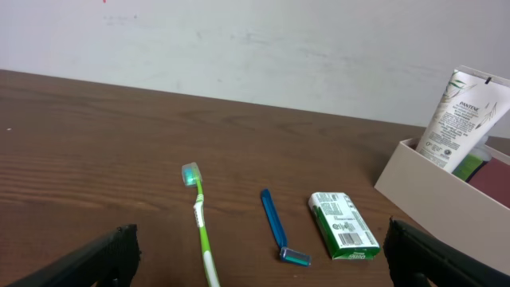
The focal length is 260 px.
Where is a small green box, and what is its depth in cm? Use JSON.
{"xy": [351, 242], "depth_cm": 28.5}
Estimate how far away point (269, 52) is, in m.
0.558
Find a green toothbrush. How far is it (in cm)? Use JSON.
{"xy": [192, 178], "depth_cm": 34.4}
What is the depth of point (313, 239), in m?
0.312
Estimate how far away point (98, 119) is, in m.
0.433
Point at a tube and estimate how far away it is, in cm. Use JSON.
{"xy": [473, 106], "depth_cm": 30.6}
